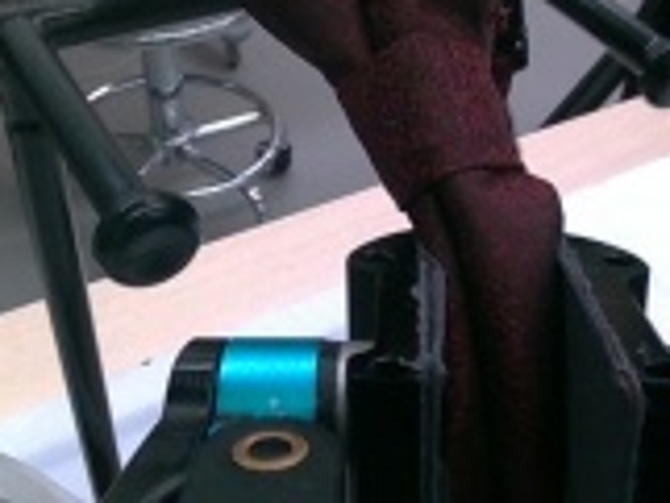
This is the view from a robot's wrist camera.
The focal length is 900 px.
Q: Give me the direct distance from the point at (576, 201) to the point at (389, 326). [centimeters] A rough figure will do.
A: approximately 35 cm
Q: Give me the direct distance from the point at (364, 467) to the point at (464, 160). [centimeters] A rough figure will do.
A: approximately 3 cm
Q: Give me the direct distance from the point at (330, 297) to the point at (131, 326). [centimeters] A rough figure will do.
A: approximately 8 cm
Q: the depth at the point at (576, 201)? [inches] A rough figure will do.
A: approximately 16 in
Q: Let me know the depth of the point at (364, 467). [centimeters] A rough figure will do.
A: approximately 8 cm
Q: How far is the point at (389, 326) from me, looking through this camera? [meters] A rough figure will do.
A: approximately 0.08 m
